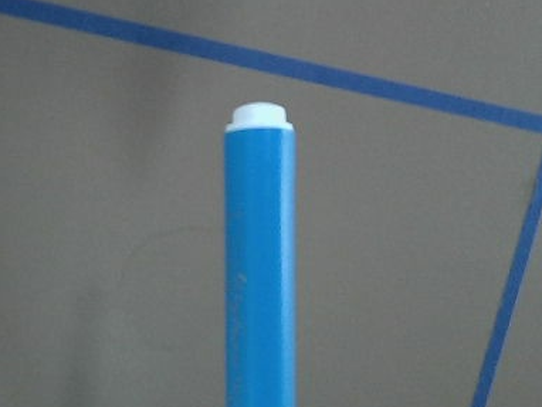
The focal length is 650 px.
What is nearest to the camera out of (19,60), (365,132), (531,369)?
(19,60)

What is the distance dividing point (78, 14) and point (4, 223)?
110mm

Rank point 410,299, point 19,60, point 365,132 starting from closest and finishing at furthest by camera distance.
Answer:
point 19,60 → point 365,132 → point 410,299

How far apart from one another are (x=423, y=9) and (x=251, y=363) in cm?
28.0

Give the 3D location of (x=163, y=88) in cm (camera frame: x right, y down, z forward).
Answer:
(-5.4, -5.8, 33.0)

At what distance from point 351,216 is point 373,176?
25mm

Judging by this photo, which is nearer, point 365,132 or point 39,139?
point 39,139

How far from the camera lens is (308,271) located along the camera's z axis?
1.224 ft

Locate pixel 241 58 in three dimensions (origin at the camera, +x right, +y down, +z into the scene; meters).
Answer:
(-0.015, -0.074, 0.337)

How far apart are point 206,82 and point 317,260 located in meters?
0.12

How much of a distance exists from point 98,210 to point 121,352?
8.1cm

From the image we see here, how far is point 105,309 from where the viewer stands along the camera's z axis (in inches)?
13.57

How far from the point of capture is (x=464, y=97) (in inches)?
14.83

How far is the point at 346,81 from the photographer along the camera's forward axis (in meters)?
0.36

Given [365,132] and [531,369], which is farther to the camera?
[531,369]

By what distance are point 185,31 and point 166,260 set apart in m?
0.12

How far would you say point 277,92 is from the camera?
34.7 cm

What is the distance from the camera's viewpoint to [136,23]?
0.32 metres

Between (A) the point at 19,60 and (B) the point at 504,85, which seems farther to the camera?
(B) the point at 504,85

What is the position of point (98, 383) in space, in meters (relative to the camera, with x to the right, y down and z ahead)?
(-0.095, 0.099, 0.352)

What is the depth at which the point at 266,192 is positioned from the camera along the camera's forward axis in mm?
135

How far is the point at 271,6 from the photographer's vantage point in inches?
13.30

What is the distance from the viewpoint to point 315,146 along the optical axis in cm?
35.8
